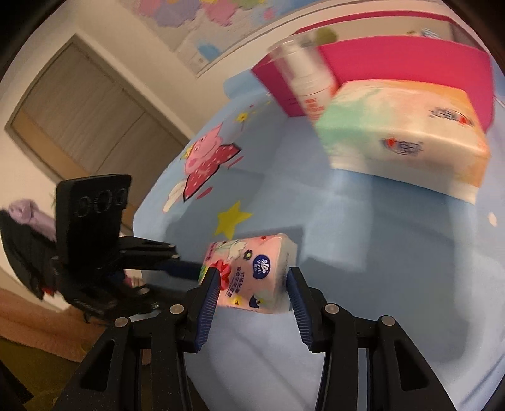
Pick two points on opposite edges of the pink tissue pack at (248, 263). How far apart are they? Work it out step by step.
Physical span ≈ 4.8 cm
Opposite edges: (242, 309), (252, 237)
Span in pixels = √((252 - 242)² + (309 - 237)²) = 73 px
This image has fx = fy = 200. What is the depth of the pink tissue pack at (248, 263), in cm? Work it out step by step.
Distance = focal length × physical span / span in pixels = 200 × 4.8 / 73 = 13.2 cm
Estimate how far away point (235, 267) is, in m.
0.13
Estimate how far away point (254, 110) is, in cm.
34.5
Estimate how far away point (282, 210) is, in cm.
17.1
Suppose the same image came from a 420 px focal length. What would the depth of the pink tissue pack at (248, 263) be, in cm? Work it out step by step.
Distance = focal length × physical span / span in pixels = 420 × 4.8 / 73 = 27.6 cm
